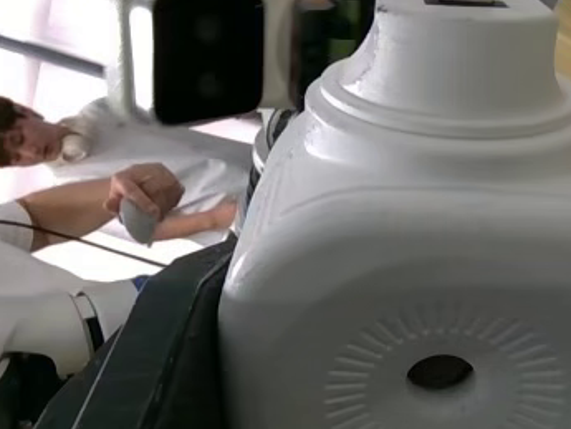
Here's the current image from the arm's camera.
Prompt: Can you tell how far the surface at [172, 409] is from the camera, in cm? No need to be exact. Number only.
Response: 6

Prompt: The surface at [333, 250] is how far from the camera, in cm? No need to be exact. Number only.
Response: 7

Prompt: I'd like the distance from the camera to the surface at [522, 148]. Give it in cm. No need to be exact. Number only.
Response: 7

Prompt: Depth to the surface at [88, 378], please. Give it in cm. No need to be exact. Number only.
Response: 7

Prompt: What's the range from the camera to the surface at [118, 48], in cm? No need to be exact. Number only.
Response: 19

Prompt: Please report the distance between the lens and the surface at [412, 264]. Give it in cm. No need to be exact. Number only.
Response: 7

